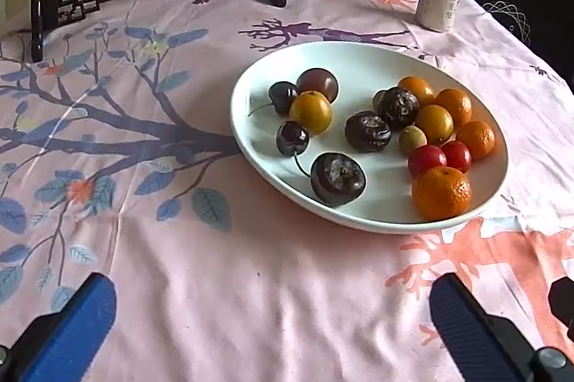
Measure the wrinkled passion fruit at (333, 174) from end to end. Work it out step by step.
True size ≈ 4.0 cm
Edges: (320, 155), (351, 201)
Size in pixels = √((351 − 320)² + (201 − 155)²) = 55 px
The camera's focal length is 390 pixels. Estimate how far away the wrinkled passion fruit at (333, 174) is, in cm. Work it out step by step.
Depth = focal length × true size / size in pixels = 390 × 4.0 / 55 = 28.4 cm
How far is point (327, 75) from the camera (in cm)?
35.4
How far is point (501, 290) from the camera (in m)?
0.243
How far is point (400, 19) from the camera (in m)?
0.567
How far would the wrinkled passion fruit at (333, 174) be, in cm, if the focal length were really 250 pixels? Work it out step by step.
Depth = focal length × true size / size in pixels = 250 × 4.0 / 55 = 18.2 cm
